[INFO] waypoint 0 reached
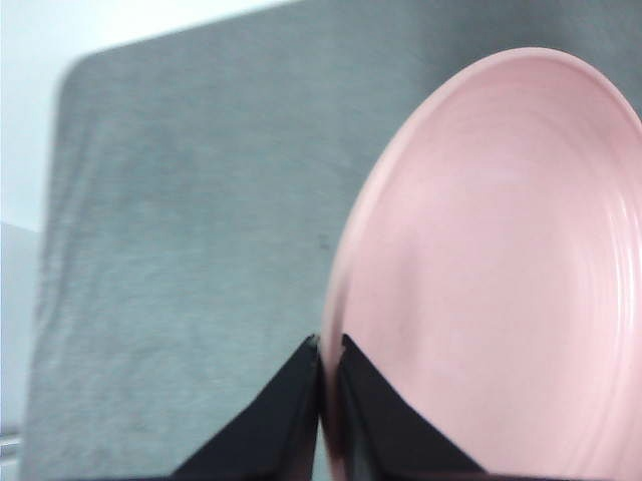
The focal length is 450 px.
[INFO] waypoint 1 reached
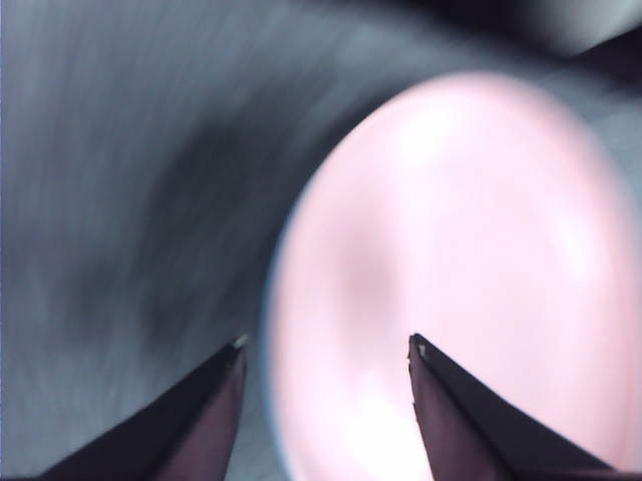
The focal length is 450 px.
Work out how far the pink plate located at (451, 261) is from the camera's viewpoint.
Approx. 211mm
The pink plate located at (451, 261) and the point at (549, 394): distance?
Approx. 84mm
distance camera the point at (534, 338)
Approx. 225mm
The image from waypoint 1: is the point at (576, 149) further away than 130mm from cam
Yes
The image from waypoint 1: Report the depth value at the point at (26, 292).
Approx. 143mm
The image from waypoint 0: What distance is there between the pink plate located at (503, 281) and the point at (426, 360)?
Approx. 52mm
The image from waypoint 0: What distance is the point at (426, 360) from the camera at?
Approx. 165mm
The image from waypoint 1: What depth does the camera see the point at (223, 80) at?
Approx. 178mm
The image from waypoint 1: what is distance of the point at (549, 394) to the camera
Approx. 223mm
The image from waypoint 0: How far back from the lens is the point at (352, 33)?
Approx. 487mm
